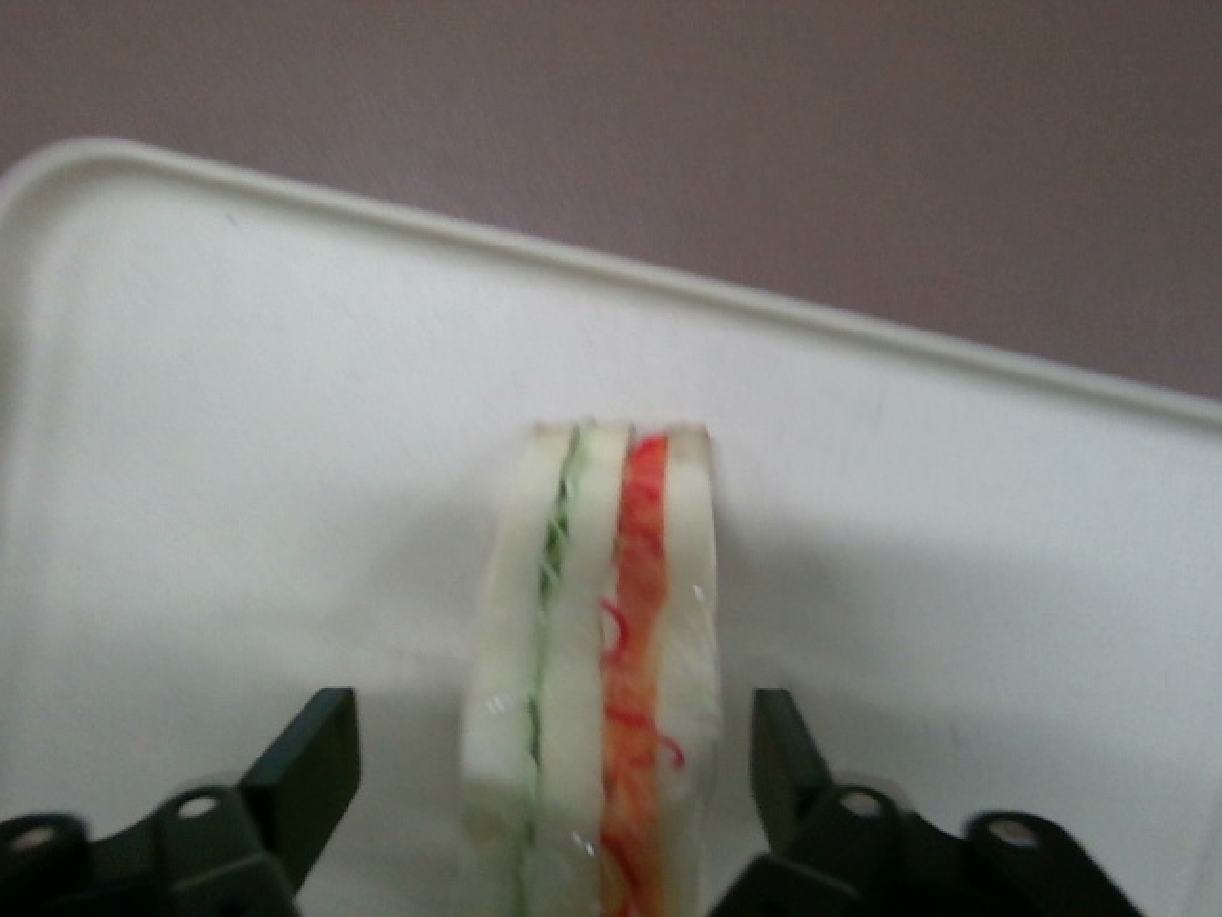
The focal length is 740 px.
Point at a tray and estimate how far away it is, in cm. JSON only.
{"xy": [249, 421], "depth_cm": 19.6}
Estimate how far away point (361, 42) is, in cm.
18.9
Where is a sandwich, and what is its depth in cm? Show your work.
Location: (594, 669)
Endpoints: (471, 666), (719, 677)
Size in pixels = √((719 - 471)² + (677 - 666)²) = 248 px
Real size ≈ 5.0 cm
Distance = focal length × real size / size in pixels = 740 × 5.0 / 248 = 14.9 cm
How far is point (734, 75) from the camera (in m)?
0.193
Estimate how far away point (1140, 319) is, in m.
0.202
